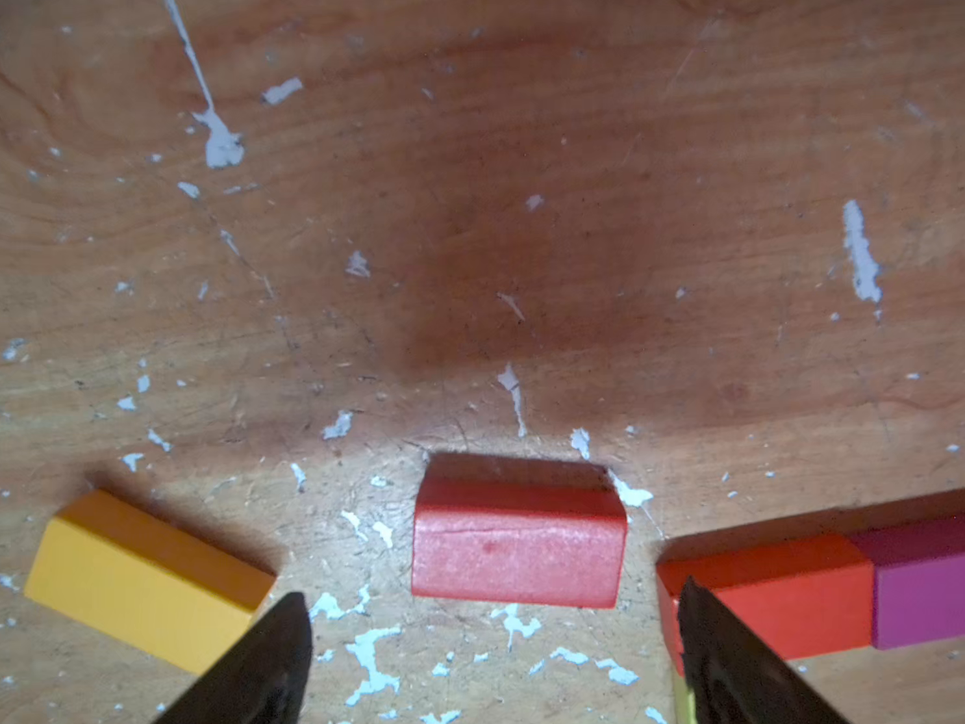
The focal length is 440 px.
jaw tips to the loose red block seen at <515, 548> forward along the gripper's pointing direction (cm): 2.7
